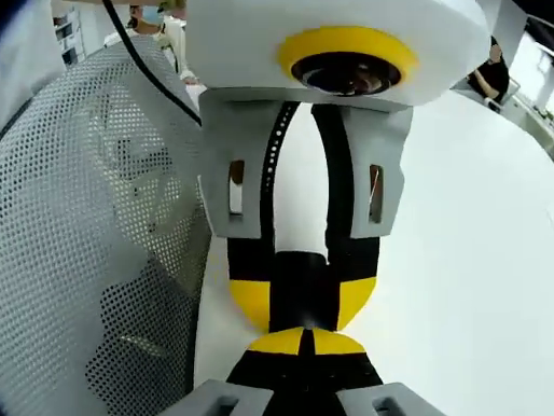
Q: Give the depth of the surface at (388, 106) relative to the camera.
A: 0.078 metres.
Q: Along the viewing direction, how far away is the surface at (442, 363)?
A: 0.111 metres.
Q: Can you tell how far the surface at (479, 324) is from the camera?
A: 0.123 metres.
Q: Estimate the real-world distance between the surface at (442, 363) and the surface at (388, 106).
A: 0.187 metres.
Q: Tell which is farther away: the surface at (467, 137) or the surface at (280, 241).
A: The surface at (467, 137).
